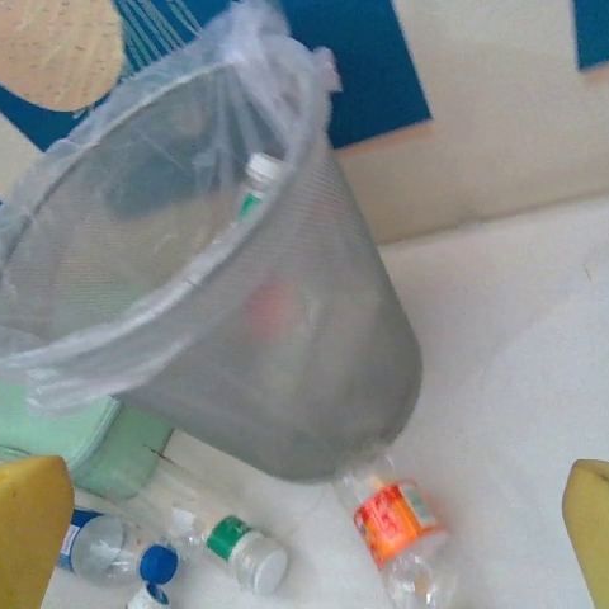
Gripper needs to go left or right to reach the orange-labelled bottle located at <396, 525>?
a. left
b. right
b. right
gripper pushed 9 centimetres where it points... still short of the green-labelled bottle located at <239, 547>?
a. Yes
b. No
a. Yes
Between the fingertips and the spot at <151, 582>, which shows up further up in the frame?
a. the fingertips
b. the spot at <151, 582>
a. the fingertips
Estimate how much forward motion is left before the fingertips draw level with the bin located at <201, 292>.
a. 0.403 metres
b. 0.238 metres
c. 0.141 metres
c. 0.141 metres
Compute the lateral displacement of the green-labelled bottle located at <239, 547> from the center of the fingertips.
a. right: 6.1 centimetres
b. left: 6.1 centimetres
b. left: 6.1 centimetres
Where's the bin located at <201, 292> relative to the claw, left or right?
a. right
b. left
b. left
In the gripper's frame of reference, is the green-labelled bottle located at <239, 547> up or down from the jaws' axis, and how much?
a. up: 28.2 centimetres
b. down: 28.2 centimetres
b. down: 28.2 centimetres
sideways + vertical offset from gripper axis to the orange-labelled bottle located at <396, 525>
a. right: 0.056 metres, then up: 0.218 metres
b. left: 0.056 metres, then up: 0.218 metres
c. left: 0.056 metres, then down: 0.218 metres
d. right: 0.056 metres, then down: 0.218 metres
d. right: 0.056 metres, then down: 0.218 metres
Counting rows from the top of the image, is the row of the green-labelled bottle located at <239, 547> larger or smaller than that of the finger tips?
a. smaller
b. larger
b. larger
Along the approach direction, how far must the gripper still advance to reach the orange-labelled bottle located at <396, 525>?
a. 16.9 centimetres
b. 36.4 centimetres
a. 16.9 centimetres
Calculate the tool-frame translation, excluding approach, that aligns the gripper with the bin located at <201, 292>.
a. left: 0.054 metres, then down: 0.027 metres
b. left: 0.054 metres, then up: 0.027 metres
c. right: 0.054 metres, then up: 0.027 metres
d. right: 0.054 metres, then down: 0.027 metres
a. left: 0.054 metres, then down: 0.027 metres
